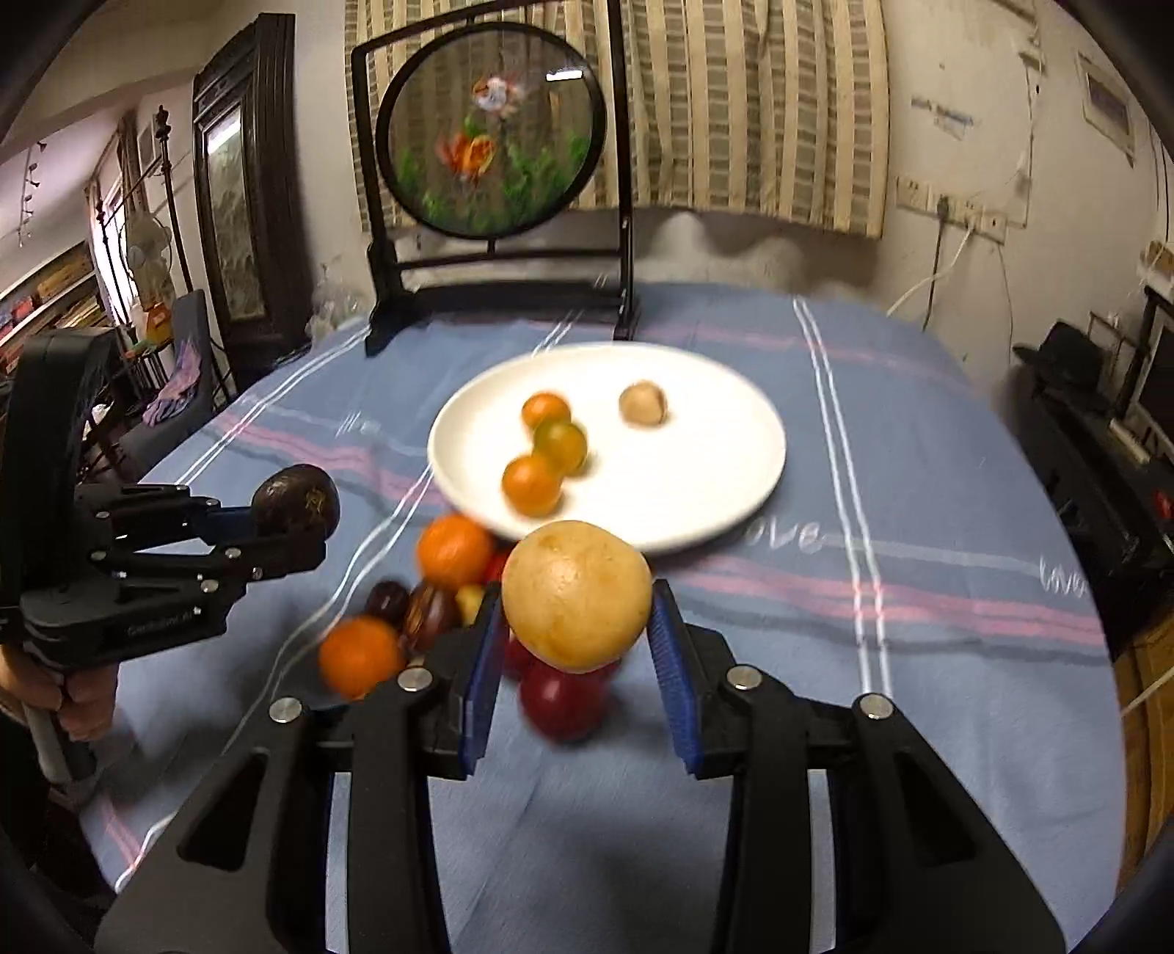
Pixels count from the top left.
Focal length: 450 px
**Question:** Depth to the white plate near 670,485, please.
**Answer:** 30.0 cm

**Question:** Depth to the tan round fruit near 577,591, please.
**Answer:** 10.1 cm

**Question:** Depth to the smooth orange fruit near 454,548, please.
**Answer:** 23.2 cm

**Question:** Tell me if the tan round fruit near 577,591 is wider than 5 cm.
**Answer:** no

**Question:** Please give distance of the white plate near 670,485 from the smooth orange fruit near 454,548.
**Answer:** 14.8 cm

